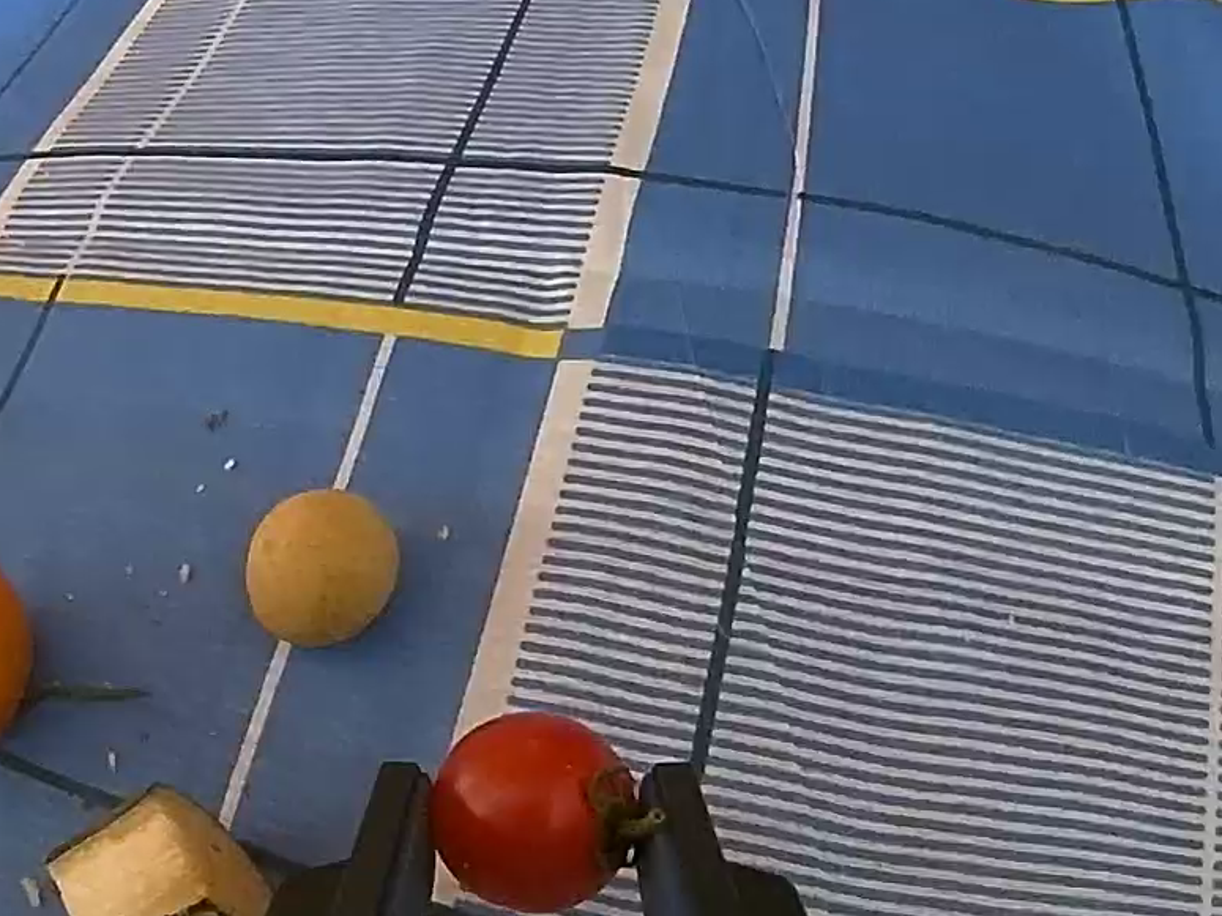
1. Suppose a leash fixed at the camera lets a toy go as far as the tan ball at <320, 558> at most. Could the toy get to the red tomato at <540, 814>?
Yes.
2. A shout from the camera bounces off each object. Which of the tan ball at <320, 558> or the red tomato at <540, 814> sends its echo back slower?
The tan ball.
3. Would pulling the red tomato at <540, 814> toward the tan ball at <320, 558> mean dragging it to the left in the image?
Yes.
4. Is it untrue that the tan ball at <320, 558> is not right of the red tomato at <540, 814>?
No.
